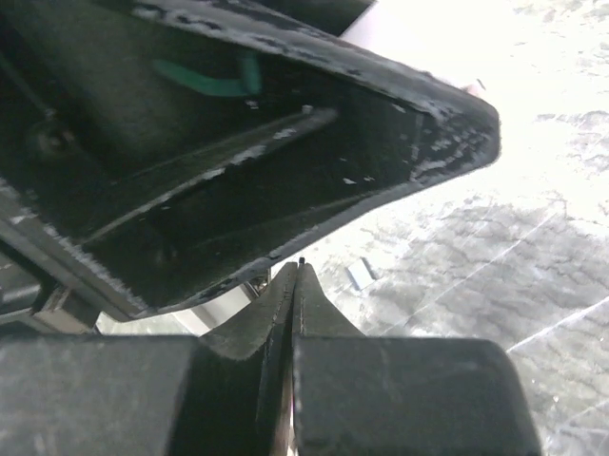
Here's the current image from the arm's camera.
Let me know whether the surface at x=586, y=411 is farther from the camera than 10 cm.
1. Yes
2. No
1
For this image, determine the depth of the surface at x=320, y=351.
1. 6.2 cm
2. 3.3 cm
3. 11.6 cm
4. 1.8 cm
2
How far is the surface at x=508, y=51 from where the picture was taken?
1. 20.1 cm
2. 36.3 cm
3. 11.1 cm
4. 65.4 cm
1
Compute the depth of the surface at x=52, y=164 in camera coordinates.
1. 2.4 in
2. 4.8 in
1
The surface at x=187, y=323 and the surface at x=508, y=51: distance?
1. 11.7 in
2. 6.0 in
1
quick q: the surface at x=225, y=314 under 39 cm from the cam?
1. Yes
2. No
1
